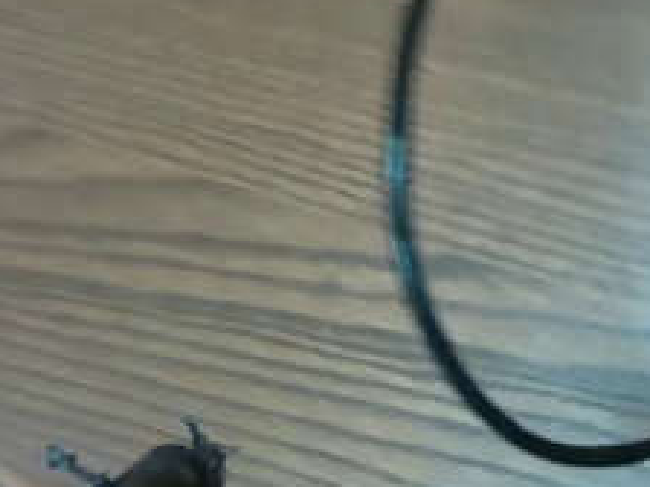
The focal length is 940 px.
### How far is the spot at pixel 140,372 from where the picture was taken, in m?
about 0.338 m

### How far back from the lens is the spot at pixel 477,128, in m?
about 0.281 m

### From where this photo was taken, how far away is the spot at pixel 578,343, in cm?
about 25.8 cm

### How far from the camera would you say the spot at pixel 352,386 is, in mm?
about 295 mm

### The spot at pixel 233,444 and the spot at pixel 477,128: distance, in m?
about 0.127 m

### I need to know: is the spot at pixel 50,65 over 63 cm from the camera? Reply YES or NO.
NO

